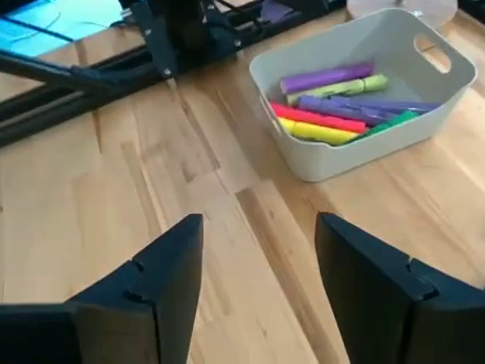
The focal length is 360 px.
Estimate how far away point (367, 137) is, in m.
0.364
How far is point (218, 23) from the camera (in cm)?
51.6
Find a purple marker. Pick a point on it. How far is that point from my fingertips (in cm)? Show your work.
Where the fingertips would meet: pixel (262, 226), depth ~ 10.9 cm
Purple marker: pixel (304, 82), depth ~ 42.9 cm
Ahead = object depth - fingertip depth = 42.9 - 10.9 = 32.0 cm
Right of the fingertips ~ 8.2 cm
Down from the fingertips ~ -11.8 cm
Straight-line distance = sqrt(ahead**2 + right**2 + down**2) = sqrt(32.0**2 + 8.2**2 + (-11.8)**2) = 35.1 cm
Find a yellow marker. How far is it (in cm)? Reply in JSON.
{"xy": [309, 131], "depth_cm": 40.1}
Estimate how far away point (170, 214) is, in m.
0.392
